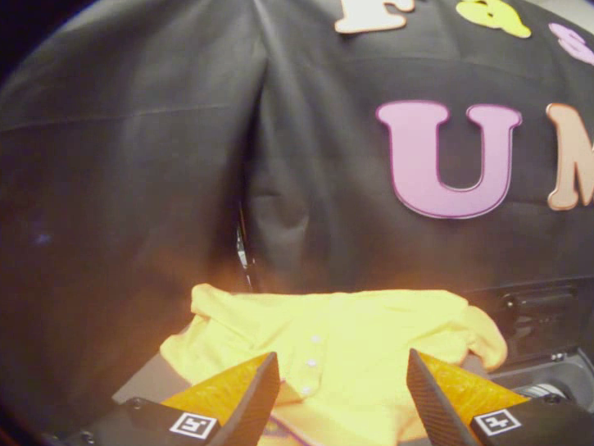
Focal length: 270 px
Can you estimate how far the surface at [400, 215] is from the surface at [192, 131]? ~45.9 centimeters
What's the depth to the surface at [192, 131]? ~40.7 centimeters
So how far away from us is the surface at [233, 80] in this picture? ~45.1 centimeters
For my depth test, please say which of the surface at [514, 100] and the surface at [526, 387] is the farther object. the surface at [514, 100]
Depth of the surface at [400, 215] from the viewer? ~55.8 centimeters
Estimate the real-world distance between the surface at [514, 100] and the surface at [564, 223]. ~35.9 centimeters
